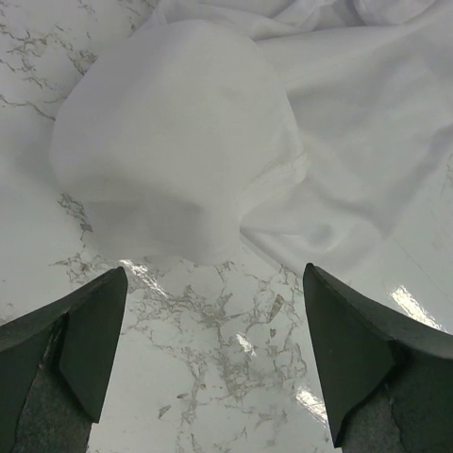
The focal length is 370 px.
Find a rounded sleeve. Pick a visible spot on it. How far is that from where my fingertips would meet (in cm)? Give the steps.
Where the fingertips would meet: at (212, 274), depth ≈ 14.9 cm
Rounded sleeve: at (174, 142), depth ≈ 19.6 cm
Ahead = object depth - fingertip depth = 19.6 - 14.9 = 4.7 cm
Right of the fingertips ≈ -2.1 cm
Down from the fingertips ≈ -6.4 cm
Total distance = √(ahead² + right² + down²) = √(4.7² + (-2.1)² + (-6.4)²) = 8.2 cm
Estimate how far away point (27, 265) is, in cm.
26.3
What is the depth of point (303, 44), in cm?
26.8
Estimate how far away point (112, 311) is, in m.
0.130
